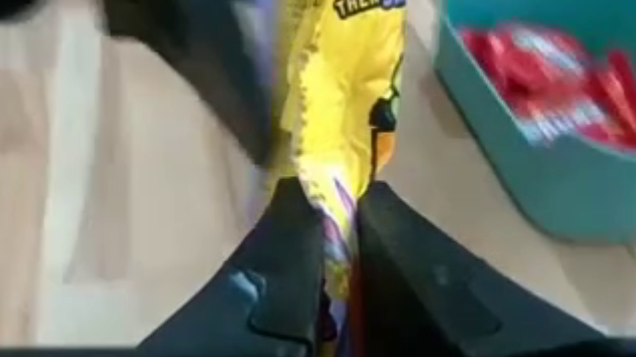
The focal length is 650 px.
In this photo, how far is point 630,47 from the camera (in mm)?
448

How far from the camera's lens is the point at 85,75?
411 millimetres

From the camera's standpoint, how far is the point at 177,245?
0.332 metres

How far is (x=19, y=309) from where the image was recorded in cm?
29.5

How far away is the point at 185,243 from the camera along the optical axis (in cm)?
33.3

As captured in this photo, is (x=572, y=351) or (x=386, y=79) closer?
(x=572, y=351)

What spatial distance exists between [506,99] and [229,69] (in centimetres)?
33.1

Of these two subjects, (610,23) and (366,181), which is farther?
(610,23)

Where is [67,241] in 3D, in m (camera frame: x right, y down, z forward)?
(-0.124, 0.031, 0.323)

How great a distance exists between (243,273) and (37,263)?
0.271m

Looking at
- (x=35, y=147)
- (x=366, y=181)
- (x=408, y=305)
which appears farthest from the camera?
(x=35, y=147)

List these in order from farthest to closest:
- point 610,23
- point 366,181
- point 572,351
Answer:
1. point 610,23
2. point 366,181
3. point 572,351

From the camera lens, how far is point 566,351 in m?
0.046

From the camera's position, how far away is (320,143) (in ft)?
0.331

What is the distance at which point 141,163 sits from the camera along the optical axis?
36.6 centimetres

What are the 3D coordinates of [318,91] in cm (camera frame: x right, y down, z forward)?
(0.0, -1.4, 10.2)

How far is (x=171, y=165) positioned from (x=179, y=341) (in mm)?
317

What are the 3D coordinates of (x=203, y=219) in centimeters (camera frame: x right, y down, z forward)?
(-6.0, 2.1, 34.6)

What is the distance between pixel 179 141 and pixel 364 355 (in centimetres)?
30.4

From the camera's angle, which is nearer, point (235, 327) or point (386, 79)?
point (235, 327)

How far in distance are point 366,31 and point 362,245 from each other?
0.035 meters

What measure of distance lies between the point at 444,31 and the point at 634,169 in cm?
15.7

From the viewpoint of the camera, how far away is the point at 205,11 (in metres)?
0.137
